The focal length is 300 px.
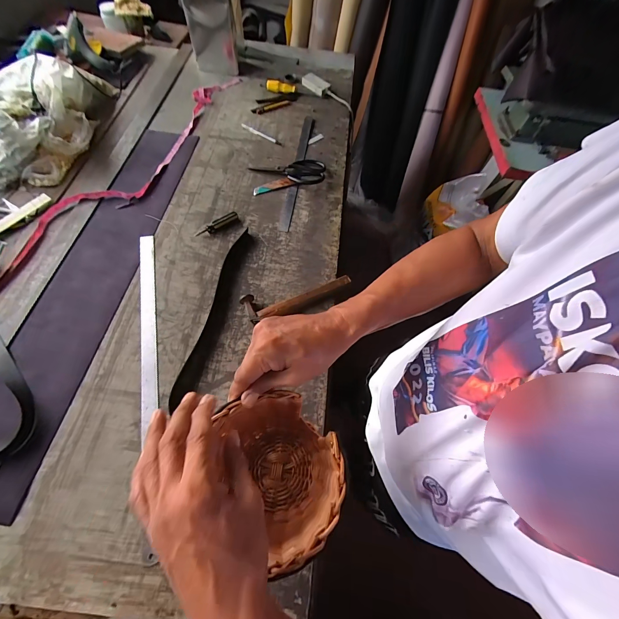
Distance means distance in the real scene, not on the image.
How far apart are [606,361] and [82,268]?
874mm

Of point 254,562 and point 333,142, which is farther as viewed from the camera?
point 333,142

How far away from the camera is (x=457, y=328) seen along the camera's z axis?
30.2 centimetres

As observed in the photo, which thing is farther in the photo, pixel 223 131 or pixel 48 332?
pixel 223 131

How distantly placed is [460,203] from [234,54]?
1106 millimetres

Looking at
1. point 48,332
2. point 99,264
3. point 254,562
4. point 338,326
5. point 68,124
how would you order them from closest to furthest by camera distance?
point 254,562, point 338,326, point 48,332, point 99,264, point 68,124

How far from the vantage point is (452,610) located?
486mm

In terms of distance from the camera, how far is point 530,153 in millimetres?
1110

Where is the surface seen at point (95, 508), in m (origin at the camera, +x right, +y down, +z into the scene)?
(-0.339, 0.316, 0.471)

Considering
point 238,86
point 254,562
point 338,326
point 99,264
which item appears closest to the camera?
point 254,562

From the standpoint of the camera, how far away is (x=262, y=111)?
0.975 meters

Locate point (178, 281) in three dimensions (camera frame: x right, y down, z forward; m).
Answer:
(-0.298, -0.064, 0.675)

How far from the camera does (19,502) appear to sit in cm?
47.3

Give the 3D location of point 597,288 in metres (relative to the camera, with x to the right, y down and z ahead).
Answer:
(0.189, -0.014, 0.195)

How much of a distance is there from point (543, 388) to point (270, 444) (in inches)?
16.74

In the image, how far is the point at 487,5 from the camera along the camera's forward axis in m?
1.395

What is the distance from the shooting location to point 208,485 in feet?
0.639

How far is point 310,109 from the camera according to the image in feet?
3.299

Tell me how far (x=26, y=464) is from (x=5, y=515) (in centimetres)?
6.9

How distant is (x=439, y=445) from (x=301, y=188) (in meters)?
0.721

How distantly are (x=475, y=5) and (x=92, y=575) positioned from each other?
223.2 centimetres

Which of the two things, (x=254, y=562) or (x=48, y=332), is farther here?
(x=48, y=332)

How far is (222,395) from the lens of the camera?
56.1 cm
